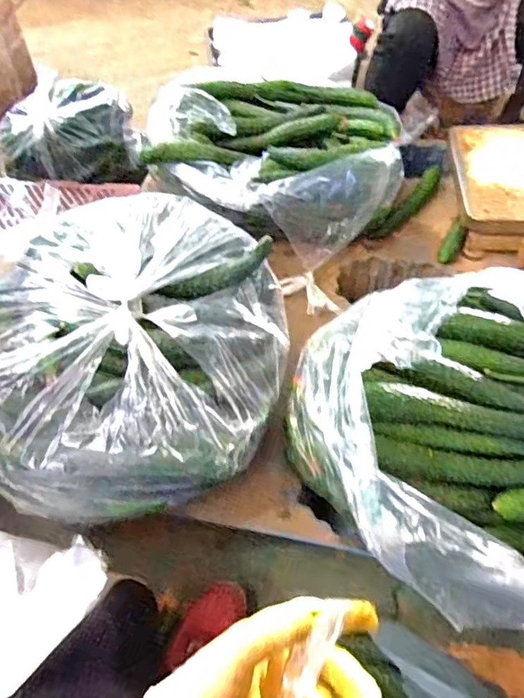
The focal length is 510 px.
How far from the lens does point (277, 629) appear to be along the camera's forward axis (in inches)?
11.39

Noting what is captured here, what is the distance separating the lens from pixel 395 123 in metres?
1.06

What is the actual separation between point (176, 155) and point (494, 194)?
61.8cm

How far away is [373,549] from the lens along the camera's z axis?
1.663ft

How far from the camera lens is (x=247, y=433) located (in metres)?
0.62

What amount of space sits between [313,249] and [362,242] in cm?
13.0

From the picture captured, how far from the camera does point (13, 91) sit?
1.72 metres

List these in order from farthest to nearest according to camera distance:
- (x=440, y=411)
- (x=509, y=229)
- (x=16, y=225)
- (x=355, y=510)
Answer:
(x=16, y=225) > (x=509, y=229) > (x=440, y=411) > (x=355, y=510)

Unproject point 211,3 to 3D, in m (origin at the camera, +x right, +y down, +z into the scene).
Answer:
(-0.220, -1.509, 2.288)

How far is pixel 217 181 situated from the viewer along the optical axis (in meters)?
0.93

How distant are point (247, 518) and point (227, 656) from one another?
1.461ft

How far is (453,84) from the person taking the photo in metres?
1.25

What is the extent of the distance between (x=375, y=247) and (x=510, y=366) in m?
0.47

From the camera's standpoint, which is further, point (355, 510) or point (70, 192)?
point (70, 192)

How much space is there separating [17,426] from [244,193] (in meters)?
0.54

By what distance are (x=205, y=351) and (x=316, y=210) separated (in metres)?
0.42

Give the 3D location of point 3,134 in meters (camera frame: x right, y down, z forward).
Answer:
(-0.609, -0.504, 1.229)

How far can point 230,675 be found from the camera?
27.8 cm

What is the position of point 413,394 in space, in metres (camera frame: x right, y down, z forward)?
(0.174, 0.052, 0.588)

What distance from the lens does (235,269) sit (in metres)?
0.71

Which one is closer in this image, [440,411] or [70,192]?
[440,411]

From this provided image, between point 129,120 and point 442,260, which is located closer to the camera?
point 442,260

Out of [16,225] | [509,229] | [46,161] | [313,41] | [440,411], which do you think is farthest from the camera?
[313,41]
